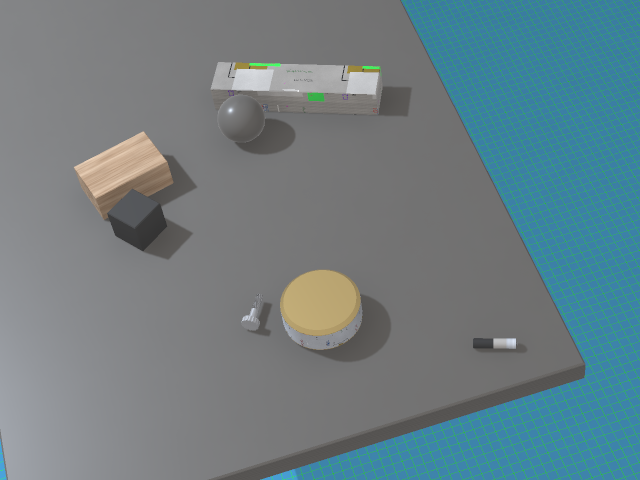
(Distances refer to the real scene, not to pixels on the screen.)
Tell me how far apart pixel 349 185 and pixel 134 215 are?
248 millimetres

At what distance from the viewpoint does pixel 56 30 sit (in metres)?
1.738

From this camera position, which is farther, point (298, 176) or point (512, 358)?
point (298, 176)

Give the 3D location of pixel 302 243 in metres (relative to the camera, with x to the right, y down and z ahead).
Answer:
(-0.020, 0.004, 1.473)

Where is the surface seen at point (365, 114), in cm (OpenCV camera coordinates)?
(5.5, -15.1, 158.2)

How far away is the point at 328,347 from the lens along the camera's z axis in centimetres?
137.4

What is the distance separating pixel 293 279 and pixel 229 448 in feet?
0.644

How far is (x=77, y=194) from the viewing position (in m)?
1.555

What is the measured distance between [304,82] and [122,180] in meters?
0.250

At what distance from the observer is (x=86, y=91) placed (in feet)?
5.448

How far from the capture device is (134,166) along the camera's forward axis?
4.980ft

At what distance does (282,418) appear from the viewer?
1336 mm

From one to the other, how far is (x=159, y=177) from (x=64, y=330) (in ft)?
0.709

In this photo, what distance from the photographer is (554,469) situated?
2.179m

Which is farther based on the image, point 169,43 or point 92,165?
point 169,43

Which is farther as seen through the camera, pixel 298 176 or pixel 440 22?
pixel 440 22

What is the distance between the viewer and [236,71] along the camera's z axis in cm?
160.1
